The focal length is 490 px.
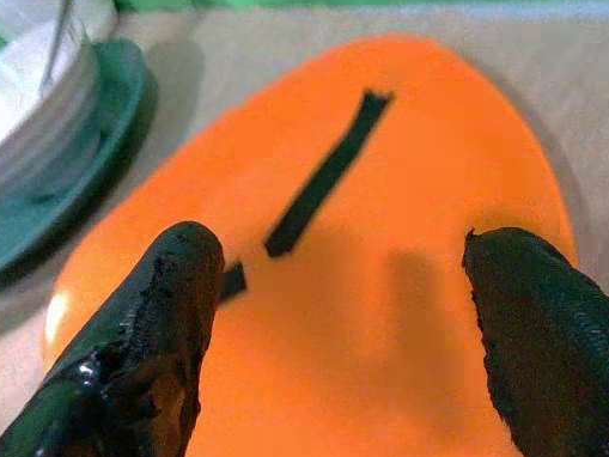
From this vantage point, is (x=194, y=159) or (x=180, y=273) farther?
(x=194, y=159)

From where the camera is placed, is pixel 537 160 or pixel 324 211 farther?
pixel 324 211

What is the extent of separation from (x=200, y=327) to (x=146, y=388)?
0.02m

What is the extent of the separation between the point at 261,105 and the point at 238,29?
0.13 m

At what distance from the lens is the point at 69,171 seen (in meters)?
0.31

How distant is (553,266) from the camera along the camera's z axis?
0.254 ft

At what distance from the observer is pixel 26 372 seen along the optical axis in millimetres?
254

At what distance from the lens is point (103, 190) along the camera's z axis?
12.28 inches

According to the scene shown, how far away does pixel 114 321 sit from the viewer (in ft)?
0.22

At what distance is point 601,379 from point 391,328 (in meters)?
0.10

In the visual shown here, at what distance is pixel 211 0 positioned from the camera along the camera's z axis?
379 millimetres

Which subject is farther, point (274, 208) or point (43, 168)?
point (43, 168)

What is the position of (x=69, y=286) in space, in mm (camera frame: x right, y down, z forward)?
(-119, 29, 246)

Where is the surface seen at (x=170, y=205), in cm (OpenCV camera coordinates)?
(-7.0, -1.2, 25.1)

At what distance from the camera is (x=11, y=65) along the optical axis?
36.0cm

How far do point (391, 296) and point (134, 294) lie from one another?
10.9 cm

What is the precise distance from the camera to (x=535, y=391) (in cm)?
7.4
